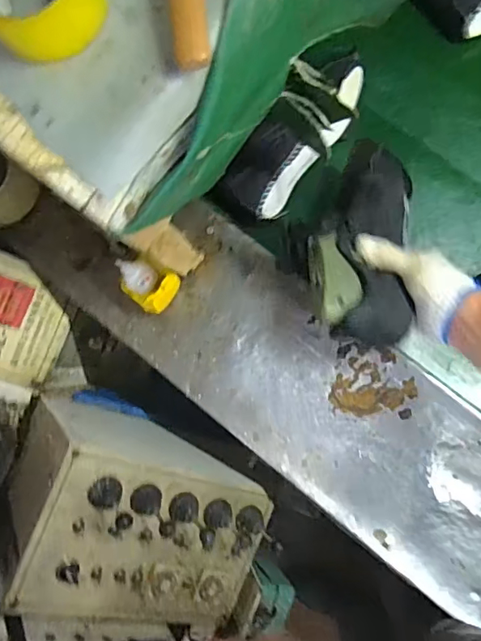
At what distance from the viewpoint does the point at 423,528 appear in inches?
27.17

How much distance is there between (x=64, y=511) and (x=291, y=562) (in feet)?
2.583

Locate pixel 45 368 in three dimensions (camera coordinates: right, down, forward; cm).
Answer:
(-31.0, 7.6, 82.9)

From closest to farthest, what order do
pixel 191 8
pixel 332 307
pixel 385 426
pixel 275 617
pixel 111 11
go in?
pixel 191 8, pixel 111 11, pixel 332 307, pixel 385 426, pixel 275 617

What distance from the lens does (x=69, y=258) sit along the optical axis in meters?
0.734

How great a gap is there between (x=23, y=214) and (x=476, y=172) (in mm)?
646

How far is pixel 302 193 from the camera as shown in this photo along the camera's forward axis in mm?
761

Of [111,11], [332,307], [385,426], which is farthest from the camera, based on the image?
[385,426]

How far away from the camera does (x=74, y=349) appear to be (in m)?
0.888

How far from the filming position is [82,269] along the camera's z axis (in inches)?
29.23

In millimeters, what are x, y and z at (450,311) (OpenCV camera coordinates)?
(216, -10, 547)

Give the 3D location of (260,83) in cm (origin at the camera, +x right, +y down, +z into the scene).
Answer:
(1.8, -21.3, 47.2)

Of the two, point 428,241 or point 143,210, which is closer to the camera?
point 143,210

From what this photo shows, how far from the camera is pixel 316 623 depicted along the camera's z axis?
1.408 m

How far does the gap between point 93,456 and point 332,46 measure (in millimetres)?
643

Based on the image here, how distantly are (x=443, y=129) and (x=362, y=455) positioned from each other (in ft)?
1.546

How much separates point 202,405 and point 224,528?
192 mm

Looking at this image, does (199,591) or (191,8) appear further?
(199,591)

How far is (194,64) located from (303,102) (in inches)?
7.78

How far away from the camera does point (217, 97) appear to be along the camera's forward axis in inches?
16.92

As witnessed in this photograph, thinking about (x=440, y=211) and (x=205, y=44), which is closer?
(x=205, y=44)

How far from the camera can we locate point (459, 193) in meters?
0.746

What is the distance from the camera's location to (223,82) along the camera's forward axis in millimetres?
426
